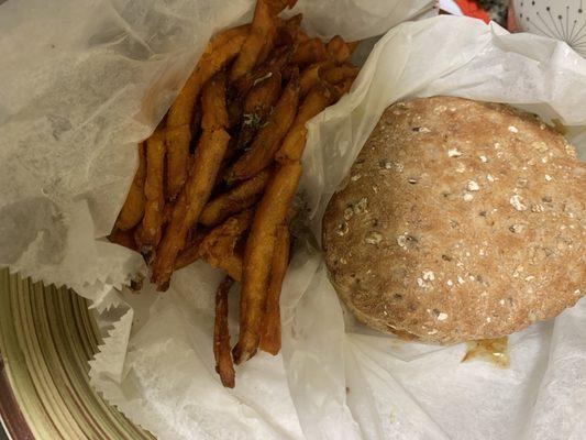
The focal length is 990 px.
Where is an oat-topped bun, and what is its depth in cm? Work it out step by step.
Location: (460, 222)
Edges: (325, 253), (585, 194)
Apparent span = √((585 − 325)² + (253 − 194)²) = 267 px
Actual span ≈ 11.1 cm
Distance from the camera = focal length × actual span / apparent span = 990 × 11.1 / 267 = 41.2 cm
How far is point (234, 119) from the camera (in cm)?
41.1
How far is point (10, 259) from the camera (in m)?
0.376
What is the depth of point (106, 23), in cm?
38.0
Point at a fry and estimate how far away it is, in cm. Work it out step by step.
Location: (262, 256)
Edges: (238, 362), (284, 164)
Apparent span = √((284 − 238)² + (362 − 164)²) = 203 px
Actual span ≈ 8.2 cm
Distance from the camera = focal length × actual span / apparent span = 990 × 8.2 / 203 = 40.0 cm
